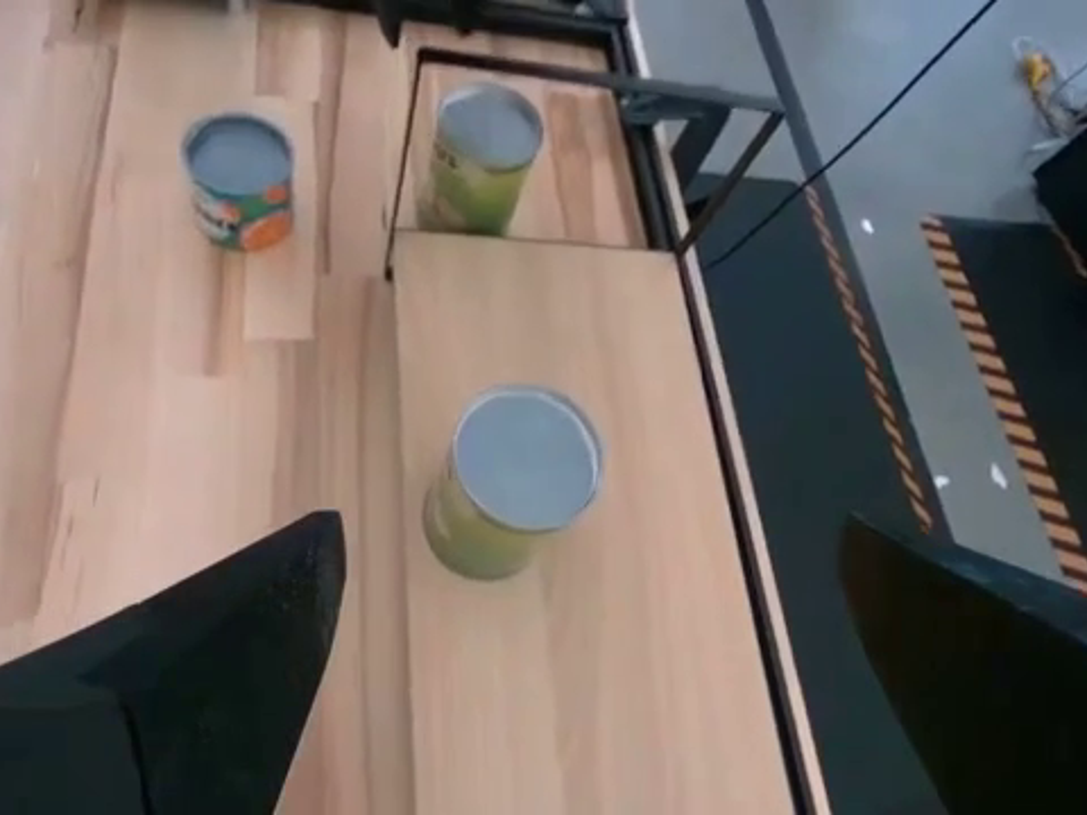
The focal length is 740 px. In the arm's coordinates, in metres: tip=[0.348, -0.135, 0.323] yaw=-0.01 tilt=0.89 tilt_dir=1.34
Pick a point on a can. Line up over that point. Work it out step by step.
Can: pixel (517, 485)
Spot straight below the gripper: (386, 738)
Gap right in the picture: about 0.032 m
Gap up in the picture: about 0.089 m
Picture right, in the arm's axes = (cos(yaw), sin(yaw)) = (cos(-0.01), sin(-0.01)) = (1.000, -0.010)
Picture up, in the arm's axes = (-sin(yaw), cos(yaw)) = (0.010, 1.000)
Move = gap right * picture right + gap up * picture up = 0.032 * (1.000, -0.010) + 0.089 * (0.010, 1.000) = (0.033, 0.089) m
Goal = tip + move = (0.348, -0.135) + (0.033, 0.089) = (0.381, -0.046) m
Length of the move = sqrt(0.033^2 + 0.089^2) = 0.095 m
Lined up before the move (within 0.02 m)? 0.095 >= 0.02, so no
